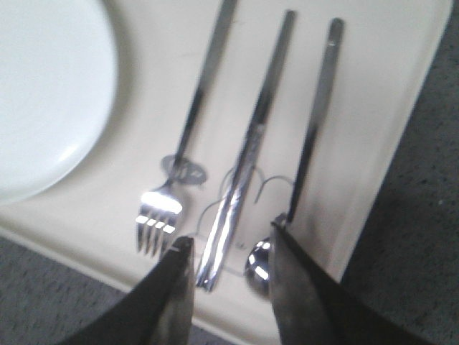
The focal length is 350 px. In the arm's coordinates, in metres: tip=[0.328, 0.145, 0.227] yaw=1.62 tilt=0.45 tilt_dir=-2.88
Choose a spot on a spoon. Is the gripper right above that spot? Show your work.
Spoon: pixel (311, 144)
Going straight down, the gripper lands at: (252, 227)
Gap right in the picture ~ 0.039 m
Gap up in the picture ~ 0.052 m
Picture right, in the arm's axes = (cos(yaw), sin(yaw)) = (cos(1.62), sin(1.62)) = (-0.049, 0.999)
Picture up, in the arm's axes = (-sin(yaw), cos(yaw)) = (-0.999, -0.049)
Move = gap right * picture right + gap up * picture up = 0.039 * (-0.049, 0.999) + 0.052 * (-0.999, -0.049) = (-0.054, 0.036) m
Goal = tip + move = (0.328, 0.145) + (-0.054, 0.036) = (0.274, 0.181) m
Length of the move = sqrt((-0.054)**2 + 0.036**2) = 0.065 m
Lined up (within 0.02 m)? 0.065 >= 0.02, so no
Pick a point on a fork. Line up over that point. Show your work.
Fork: pixel (161, 216)
Going straight down, the gripper lands at: (252, 227)
Gap right in the picture ~ -0.060 m
Gap up in the picture ~ 0.008 m
Picture right, in the arm's axes = (cos(yaw), sin(yaw)) = (cos(1.62), sin(1.62)) = (-0.049, 0.999)
Picture up, in the arm's axes = (-sin(yaw), cos(yaw)) = (-0.999, -0.049)
Move = gap right * picture right + gap up * picture up = -0.060 * (-0.049, 0.999) + 0.008 * (-0.999, -0.049) = (-0.005, -0.060) m
Goal = tip + move = (0.328, 0.145) + (-0.005, -0.060) = (0.323, 0.085) m
Length of the move = sqrt((-0.005)**2 + (-0.060)**2) = 0.060 m
Lined up before the move (within 0.02 m)? 0.060 >= 0.02, so no
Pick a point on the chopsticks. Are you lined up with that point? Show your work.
Chopsticks: pixel (247, 152)
Going straight down, the gripper lands at: (252, 227)
Gap right in the picture ~ -0.003 m
Gap up in the picture ~ 0.048 m
Picture right, in the arm's axes = (cos(yaw), sin(yaw)) = (cos(1.62), sin(1.62)) = (-0.049, 0.999)
Picture up, in the arm's axes = (-sin(yaw), cos(yaw)) = (-0.999, -0.049)
Move = gap right * picture right + gap up * picture up = -0.003 * (-0.049, 0.999) + 0.048 * (-0.999, -0.049) = (-0.048, -0.005) m
Goal = tip + move = (0.328, 0.145) + (-0.048, -0.005) = (0.280, 0.140) m
Length of the move = sqrt((-0.048)**2 + (-0.005)**2) = 0.048 m
Lined up (within 0.02 m)? 0.048 >= 0.02, so no
